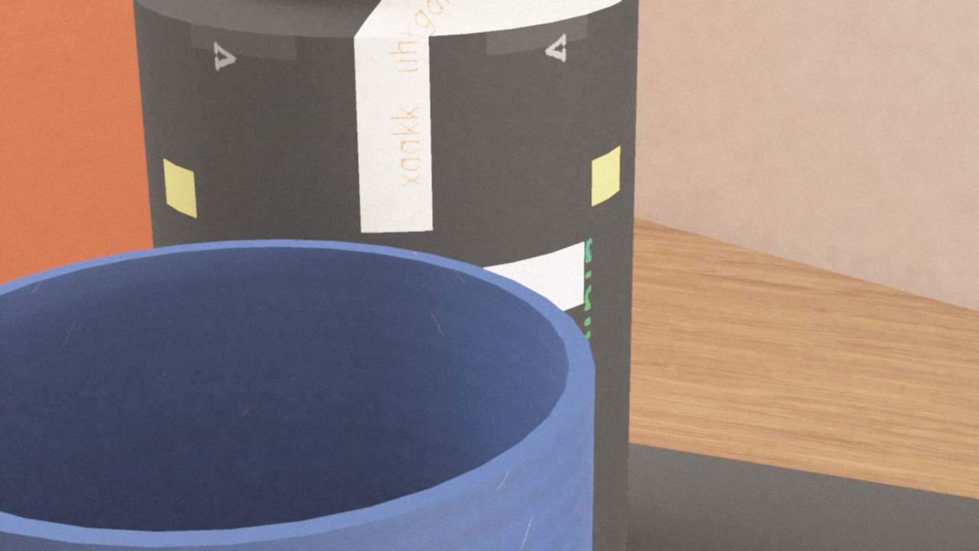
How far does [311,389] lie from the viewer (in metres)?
0.254

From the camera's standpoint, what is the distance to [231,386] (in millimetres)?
254

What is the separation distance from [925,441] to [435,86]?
129.04 inches

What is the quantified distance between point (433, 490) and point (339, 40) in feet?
0.357

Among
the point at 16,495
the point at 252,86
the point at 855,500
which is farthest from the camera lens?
the point at 855,500

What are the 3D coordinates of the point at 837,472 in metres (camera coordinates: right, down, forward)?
(0.658, 0.373, 3.297)

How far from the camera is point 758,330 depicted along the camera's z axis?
3.945m

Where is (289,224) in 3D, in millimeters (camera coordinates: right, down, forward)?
(-32, -8, 282)

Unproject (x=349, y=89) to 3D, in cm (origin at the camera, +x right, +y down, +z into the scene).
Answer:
(-2.2, -2.9, 27.1)

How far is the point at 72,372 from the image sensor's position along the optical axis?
9.53 inches

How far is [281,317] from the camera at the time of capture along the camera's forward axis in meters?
0.250

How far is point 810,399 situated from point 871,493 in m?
3.260

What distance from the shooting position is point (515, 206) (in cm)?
28.4

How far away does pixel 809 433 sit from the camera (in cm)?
345.3

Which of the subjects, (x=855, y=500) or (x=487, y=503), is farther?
(x=855, y=500)

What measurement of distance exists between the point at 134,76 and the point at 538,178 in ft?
13.043

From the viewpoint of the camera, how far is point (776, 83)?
424.9 cm

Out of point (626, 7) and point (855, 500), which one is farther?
point (855, 500)

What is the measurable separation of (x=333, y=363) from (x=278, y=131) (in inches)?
1.75

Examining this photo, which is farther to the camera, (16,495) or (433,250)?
(433,250)

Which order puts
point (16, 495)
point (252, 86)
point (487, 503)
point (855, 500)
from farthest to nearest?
point (855, 500) → point (252, 86) → point (16, 495) → point (487, 503)

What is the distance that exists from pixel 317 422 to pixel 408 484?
0.016 m

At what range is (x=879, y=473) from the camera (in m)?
3.293
